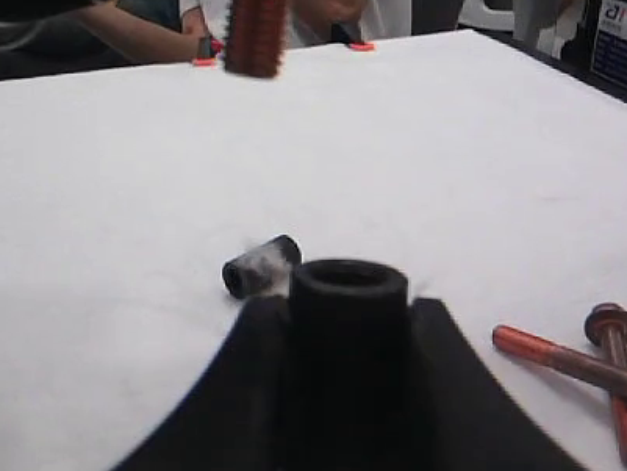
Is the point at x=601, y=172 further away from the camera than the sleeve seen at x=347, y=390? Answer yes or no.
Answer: Yes.
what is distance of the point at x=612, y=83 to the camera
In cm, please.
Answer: 65.5cm.
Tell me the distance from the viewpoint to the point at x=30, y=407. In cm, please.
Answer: 29.1cm.
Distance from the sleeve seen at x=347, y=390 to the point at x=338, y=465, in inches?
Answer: 0.4in.
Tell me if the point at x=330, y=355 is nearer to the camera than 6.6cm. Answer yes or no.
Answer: No.
